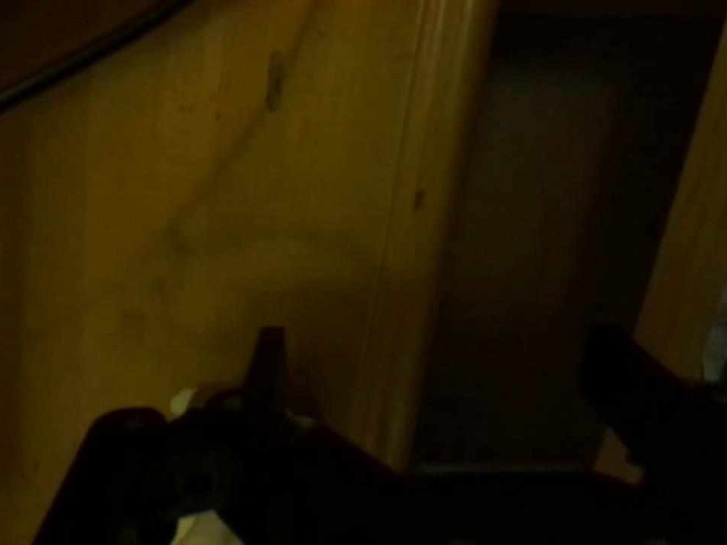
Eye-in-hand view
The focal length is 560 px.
(1) What's the z-distance of the counter @ x=225, y=212 from the camera, in cm? Digits only.
Solution: 22.5
(2) What's the z-distance of the spot at x=329, y=169 from the camera, in cm? Digits only.
Solution: 19.5
(3) What's the z-distance of the spot at x=263, y=134 from the camera, in cm? Digits only.
Solution: 20.9
(4) What's the z-distance of the spot at x=353, y=189 from the camera, in cm? Digits only.
Solution: 19.0
(5) What's the z-distance of the spot at x=320, y=417 from the camera, in cm? Digits only.
Solution: 21.0
(6) What's the z-distance of the spot at x=279, y=78 from the camera, in cm? Digits only.
Solution: 20.2
(7) Depth estimate for the spot at x=104, y=186, please. Use cm. Digits only.
Solution: 27.2
(8) Between the spot at x=353, y=189 and the counter @ x=225, y=212, what's the distance, in cm? Digits only.
Solution: 6.4
